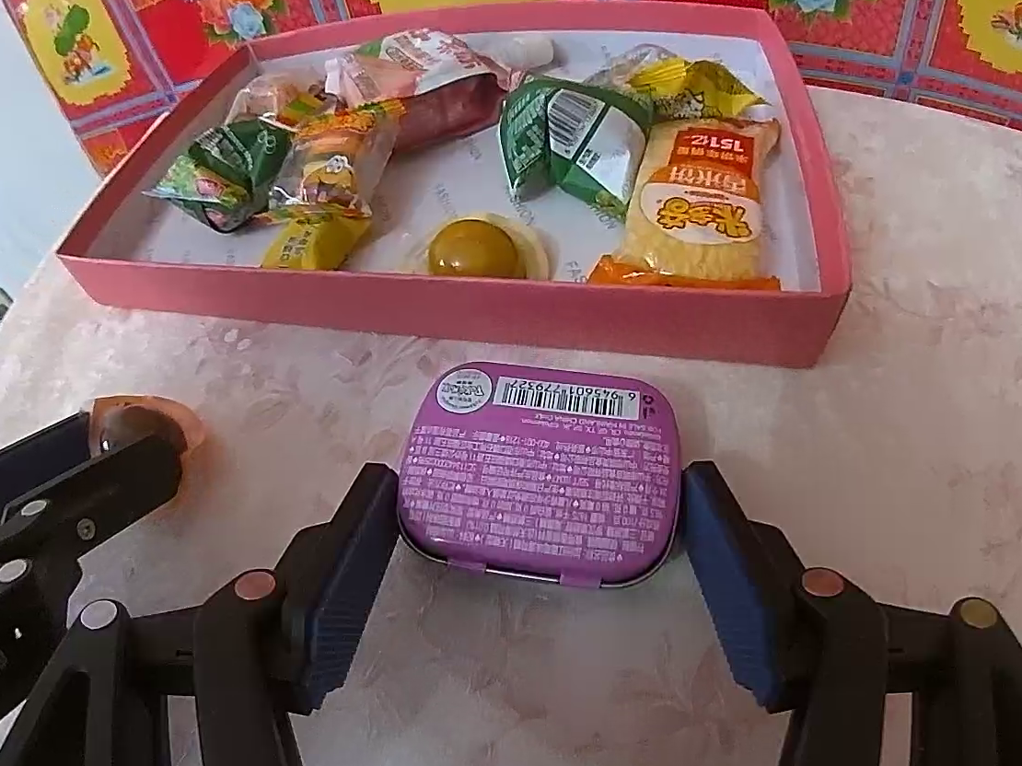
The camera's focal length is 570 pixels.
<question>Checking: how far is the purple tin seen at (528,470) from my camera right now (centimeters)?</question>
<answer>11.0cm, roughly.</answer>
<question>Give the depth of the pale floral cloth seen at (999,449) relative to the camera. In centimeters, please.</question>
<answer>I'd estimate 11.6cm.</answer>
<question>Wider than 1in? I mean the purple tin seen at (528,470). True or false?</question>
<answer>True.</answer>
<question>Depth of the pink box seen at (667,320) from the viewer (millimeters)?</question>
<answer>Close to 132mm.</answer>
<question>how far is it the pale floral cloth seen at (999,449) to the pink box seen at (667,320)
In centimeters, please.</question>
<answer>It comes to 10.5cm.</answer>
